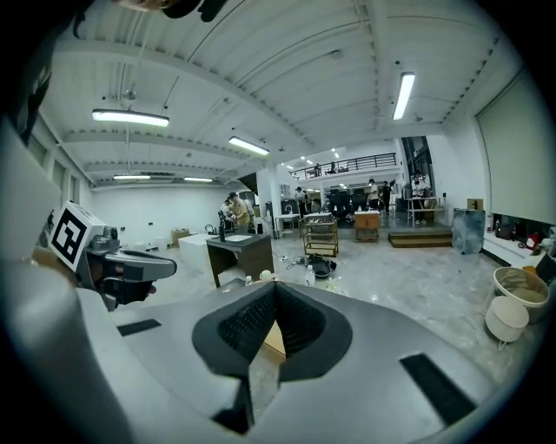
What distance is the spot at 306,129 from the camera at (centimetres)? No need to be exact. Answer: 269 centimetres
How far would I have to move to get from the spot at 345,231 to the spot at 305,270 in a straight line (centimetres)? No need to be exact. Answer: 205 centimetres
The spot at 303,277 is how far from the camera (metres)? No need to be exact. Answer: 1.87 metres
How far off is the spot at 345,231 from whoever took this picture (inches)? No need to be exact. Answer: 135 inches
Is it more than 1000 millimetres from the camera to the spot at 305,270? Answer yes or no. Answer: yes
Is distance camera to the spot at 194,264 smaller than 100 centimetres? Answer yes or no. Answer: no
